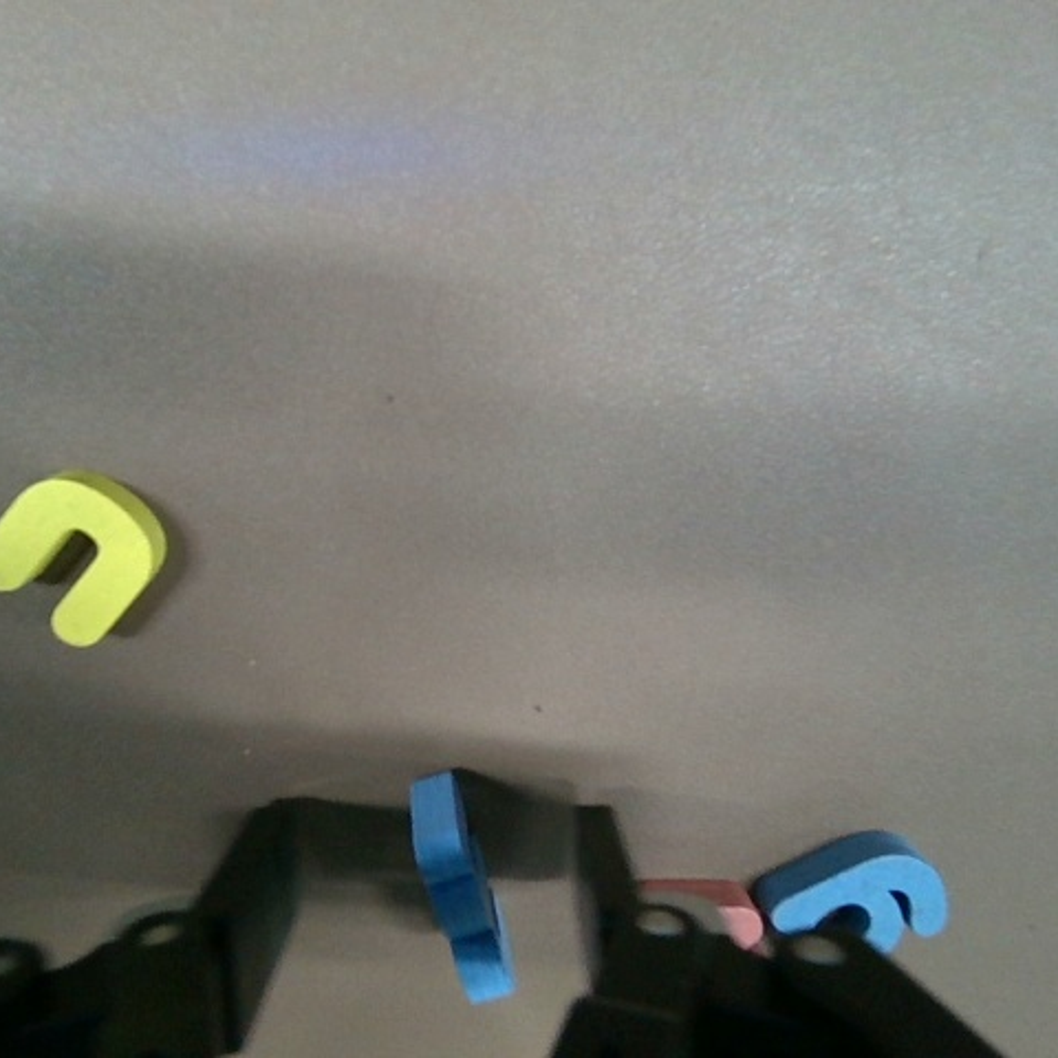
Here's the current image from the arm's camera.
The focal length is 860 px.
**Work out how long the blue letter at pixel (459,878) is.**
3.8 centimeters

